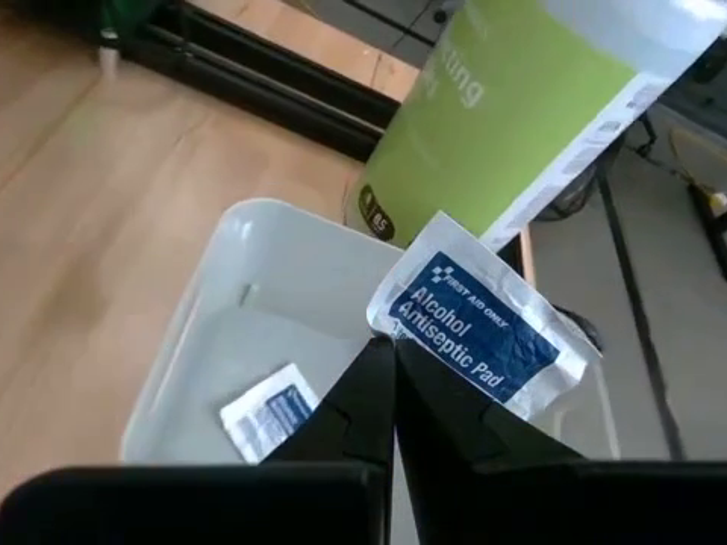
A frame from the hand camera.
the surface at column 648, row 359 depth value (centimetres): 186.6
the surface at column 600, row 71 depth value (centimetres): 21.4
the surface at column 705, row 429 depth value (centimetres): 175.9
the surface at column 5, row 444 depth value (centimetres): 19.5
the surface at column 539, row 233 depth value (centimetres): 206.4
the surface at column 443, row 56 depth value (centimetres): 25.4
